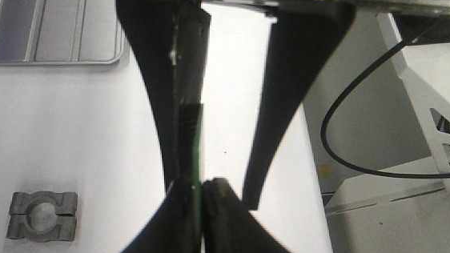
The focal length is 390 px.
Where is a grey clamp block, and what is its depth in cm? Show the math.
Position in the image: (42, 217)
Edges: (10, 215), (75, 217)
Size in pixels = sqrt((75 - 10)^2 + (217 - 215)^2) = 65 px
Real size: about 5.2 cm
Depth = focal length * real size / size in pixels = 390 * 5.2 / 65 = 31.2 cm
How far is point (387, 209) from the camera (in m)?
0.691
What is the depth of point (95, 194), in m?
0.341
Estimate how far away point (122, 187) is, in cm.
34.5
